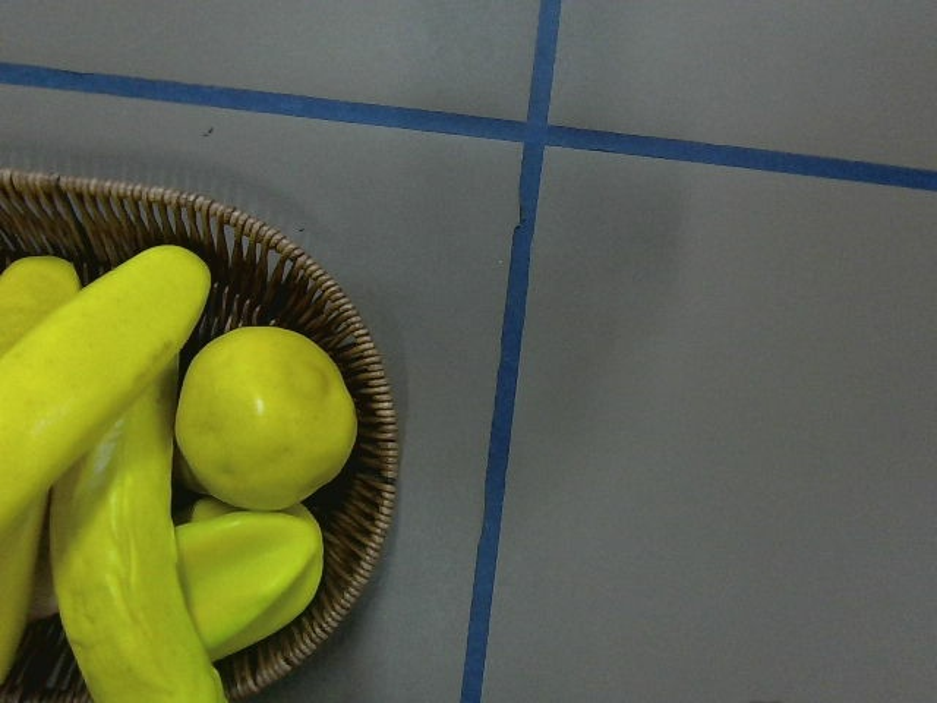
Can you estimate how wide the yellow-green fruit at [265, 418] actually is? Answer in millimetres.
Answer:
~68 mm
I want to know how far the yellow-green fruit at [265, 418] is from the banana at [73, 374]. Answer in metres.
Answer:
~0.065 m
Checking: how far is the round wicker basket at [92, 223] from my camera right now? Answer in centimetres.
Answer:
~30.1 cm
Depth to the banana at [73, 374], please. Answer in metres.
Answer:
~0.224 m
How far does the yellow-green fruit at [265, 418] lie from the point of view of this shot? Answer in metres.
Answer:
~0.255 m
